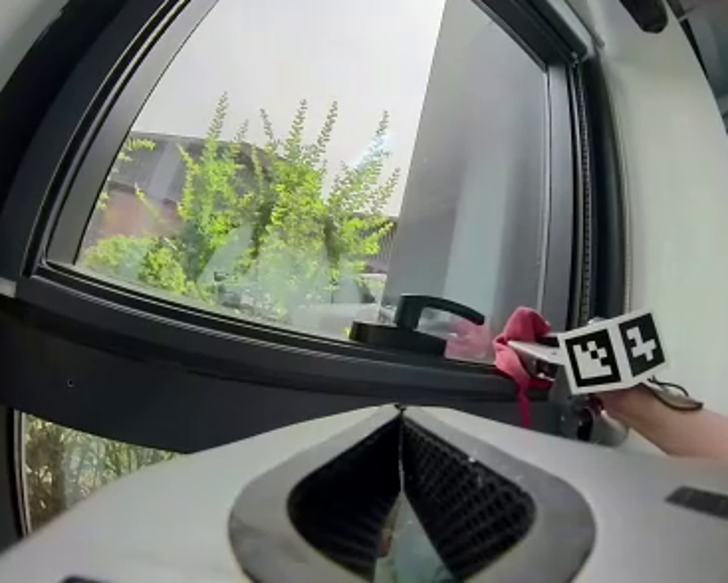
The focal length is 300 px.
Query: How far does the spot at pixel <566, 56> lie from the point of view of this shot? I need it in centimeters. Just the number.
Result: 49.2
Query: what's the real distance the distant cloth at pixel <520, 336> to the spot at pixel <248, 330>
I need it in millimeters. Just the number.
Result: 341
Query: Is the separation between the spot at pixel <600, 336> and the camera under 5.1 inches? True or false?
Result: False
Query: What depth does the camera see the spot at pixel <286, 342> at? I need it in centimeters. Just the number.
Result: 23.5
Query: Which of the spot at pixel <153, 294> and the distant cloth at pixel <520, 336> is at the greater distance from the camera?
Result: distant cloth at pixel <520, 336>
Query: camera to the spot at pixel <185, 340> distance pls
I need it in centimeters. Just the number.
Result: 18.1
